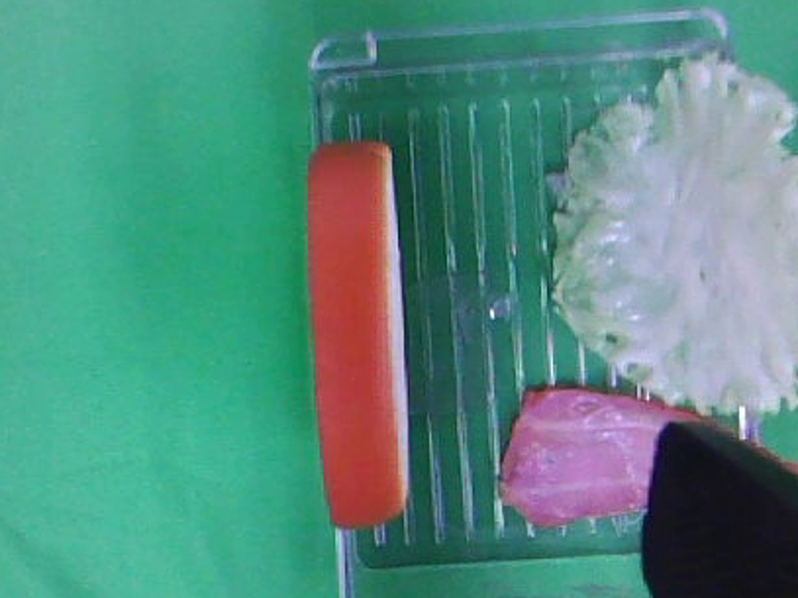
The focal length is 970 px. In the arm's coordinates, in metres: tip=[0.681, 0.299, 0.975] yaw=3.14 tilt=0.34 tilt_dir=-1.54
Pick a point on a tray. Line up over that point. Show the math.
Tray: at (477, 108)
Going straight down, the gripper lands at: (250, 311)
Gap right in the picture ~ 0.083 m
Gap up in the picture ~ 0.077 m
Picture right, in the arm's axes = (cos(yaw), sin(yaw)) = (cos(3.14), sin(3.14)) = (-1.000, 0.002)
Picture up, in the arm's axes = (-sin(yaw), cos(yaw)) = (-0.002, -1.000)
Move = gap right * picture right + gap up * picture up = 0.083 * (-1.000, 0.002) + 0.077 * (-0.002, -1.000) = (-0.083, -0.077) m
Target = tip + move = (0.681, 0.299) + (-0.083, -0.077) = (0.598, 0.222) m
Distance to move = sqrt((-0.083)**2 + (-0.077)**2) = 0.113 m
Lined up to begin with (within 0.02 m)? 0.113 >= 0.02, so no
